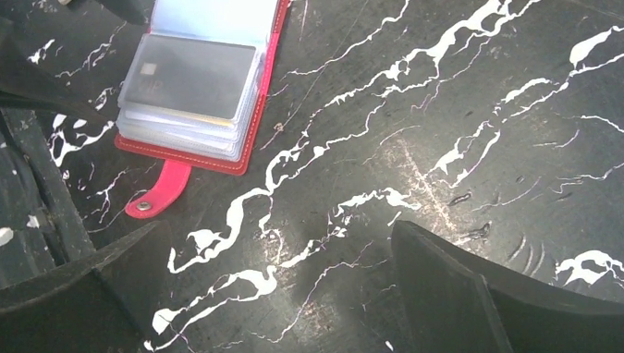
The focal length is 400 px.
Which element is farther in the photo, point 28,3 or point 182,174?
point 28,3

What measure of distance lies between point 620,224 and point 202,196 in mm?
246

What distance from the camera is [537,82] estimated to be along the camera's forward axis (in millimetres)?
244

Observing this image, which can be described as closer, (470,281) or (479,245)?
(470,281)

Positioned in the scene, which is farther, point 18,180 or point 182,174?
point 18,180

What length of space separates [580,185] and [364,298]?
0.137 meters

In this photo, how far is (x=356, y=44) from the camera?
0.268m

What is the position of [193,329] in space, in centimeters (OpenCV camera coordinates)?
(-7.9, 10.1, 26.0)

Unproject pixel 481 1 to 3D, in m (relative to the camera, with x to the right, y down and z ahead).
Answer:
(0.105, -0.110, 0.257)

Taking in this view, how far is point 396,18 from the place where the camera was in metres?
0.266

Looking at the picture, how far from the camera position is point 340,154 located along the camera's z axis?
259 mm

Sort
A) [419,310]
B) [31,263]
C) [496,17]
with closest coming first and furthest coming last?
[419,310], [496,17], [31,263]

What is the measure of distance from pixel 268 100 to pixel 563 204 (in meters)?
0.188

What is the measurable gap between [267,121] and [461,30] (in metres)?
0.136

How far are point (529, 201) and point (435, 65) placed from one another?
9.8 cm

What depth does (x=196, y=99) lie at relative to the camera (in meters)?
0.260

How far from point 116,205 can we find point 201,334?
11.2 centimetres

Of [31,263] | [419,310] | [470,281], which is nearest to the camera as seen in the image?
[470,281]

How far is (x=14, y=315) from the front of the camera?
0.201 feet

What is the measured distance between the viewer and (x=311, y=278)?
0.251 meters

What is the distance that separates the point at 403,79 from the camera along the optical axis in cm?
25.9

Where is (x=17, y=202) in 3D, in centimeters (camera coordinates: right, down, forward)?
(-23.8, 2.1, 30.5)

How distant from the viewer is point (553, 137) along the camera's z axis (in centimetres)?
23.8
